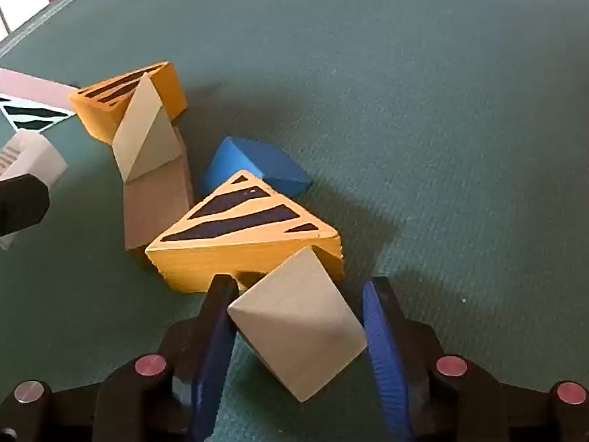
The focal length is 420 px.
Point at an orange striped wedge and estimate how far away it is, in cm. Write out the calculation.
Position in the image: (244, 238)
Endpoints: (157, 236), (328, 223)
Apparent size = √((328 - 157)² + (236 - 223)²) = 171 px
True size ≈ 5.1 cm
Depth = focal length × true size / apparent size = 420 × 5.1 / 171 = 12.5 cm
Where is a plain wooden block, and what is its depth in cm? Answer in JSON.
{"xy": [297, 332], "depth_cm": 11.0}
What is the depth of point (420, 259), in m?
0.137
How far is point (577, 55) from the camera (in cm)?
20.5
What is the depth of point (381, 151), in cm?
17.3
